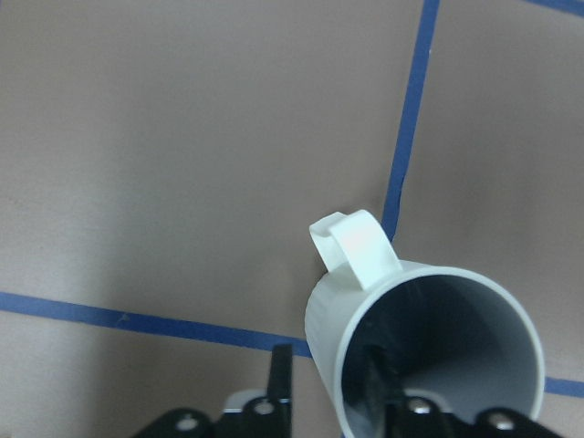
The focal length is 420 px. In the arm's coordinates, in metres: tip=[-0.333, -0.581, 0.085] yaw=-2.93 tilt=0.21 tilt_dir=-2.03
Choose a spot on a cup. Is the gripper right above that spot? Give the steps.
Cup: at (459, 341)
Going straight down, the gripper lands at: (327, 372)
Offset right in the picture ≈ 0.074 m
Offset up in the picture ≈ -0.002 m
Picture right, in the arm's axes = (cos(yaw), sin(yaw)) = (cos(-2.93), sin(-2.93)) = (-0.978, -0.210)
Picture up, in the arm's axes = (-sin(yaw), cos(yaw)) = (0.210, -0.978)
Move = offset right * picture right + offset up * picture up = 0.074 * (-0.978, -0.210) + (-0.002) * (0.210, -0.978) = (-0.073, -0.014) m
Target = tip + move = (-0.333, -0.581) + (-0.073, -0.014) = (-0.406, -0.595) m
Distance to move = sqrt((-0.073)^2 + (-0.014)^2) = 0.074 m
Lined up (within 0.02 m)? 0.074 >= 0.02, so no
